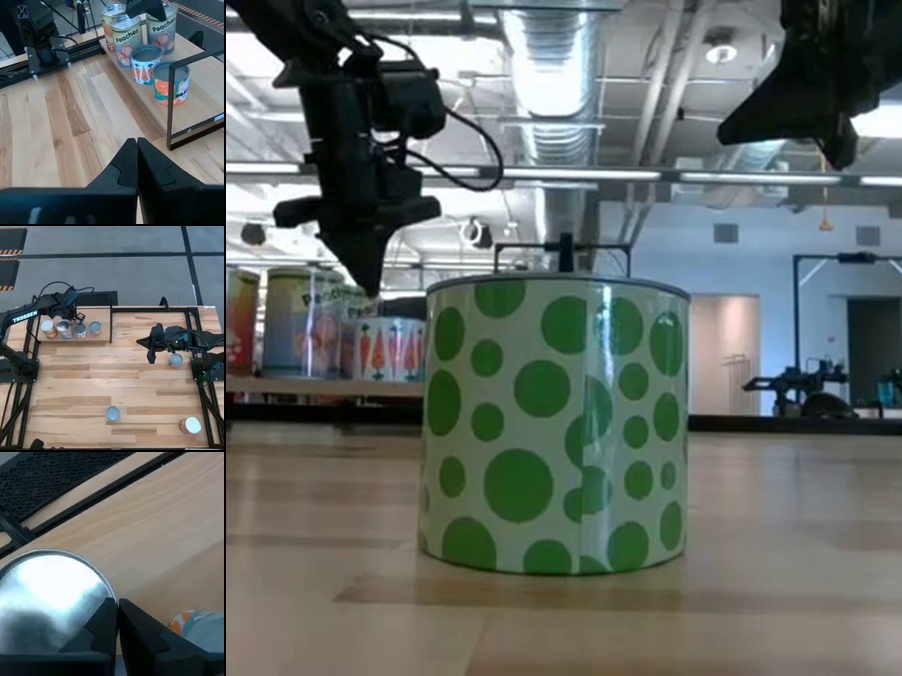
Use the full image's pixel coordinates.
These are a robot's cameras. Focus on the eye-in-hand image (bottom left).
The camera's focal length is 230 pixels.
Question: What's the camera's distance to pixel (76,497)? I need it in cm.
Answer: 26.4 cm.

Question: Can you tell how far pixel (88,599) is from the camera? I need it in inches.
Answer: 4.7 in.

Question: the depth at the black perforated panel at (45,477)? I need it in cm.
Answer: 56.4 cm.

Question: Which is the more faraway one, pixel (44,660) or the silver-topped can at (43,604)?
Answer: The silver-topped can at (43,604).

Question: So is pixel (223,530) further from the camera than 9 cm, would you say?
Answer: Yes.

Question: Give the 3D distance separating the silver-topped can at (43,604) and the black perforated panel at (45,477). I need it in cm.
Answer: 52.2 cm.

